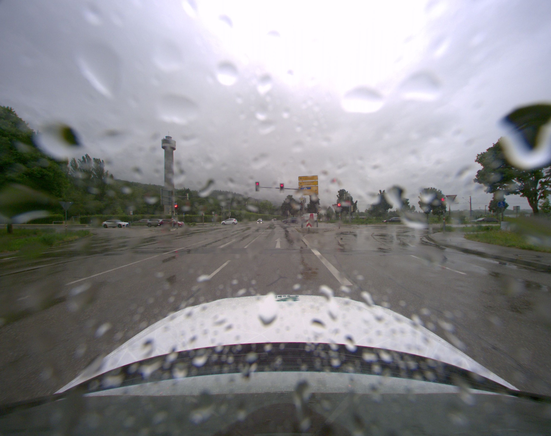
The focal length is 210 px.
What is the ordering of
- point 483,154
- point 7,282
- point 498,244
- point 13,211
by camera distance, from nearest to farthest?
point 7,282, point 498,244, point 483,154, point 13,211

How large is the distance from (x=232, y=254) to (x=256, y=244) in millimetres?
3110

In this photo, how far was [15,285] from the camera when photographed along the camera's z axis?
4.95m

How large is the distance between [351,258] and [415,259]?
2.36 meters

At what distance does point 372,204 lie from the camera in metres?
72.3

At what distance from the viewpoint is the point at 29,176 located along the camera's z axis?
58.8 feet

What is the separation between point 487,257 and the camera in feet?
28.1

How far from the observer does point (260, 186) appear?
28.0 metres

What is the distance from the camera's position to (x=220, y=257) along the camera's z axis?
312 inches

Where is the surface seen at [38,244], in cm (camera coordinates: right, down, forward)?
(-1484, 165, 1271)

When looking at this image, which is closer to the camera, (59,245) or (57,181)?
(59,245)

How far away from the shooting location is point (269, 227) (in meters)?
29.5

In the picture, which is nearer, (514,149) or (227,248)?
(227,248)

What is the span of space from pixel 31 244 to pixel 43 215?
66337 millimetres

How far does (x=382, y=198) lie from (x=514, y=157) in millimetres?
37986

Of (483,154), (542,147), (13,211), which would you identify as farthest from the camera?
(13,211)

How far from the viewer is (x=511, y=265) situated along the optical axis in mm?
6846

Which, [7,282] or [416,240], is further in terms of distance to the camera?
[416,240]

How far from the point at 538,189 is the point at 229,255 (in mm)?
28086

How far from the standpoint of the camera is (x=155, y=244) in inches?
485

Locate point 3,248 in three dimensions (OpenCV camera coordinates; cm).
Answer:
(-1464, 163, 1093)

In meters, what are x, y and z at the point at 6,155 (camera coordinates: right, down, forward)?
(-23.05, -5.06, 17.42)

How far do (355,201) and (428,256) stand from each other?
52.7 metres
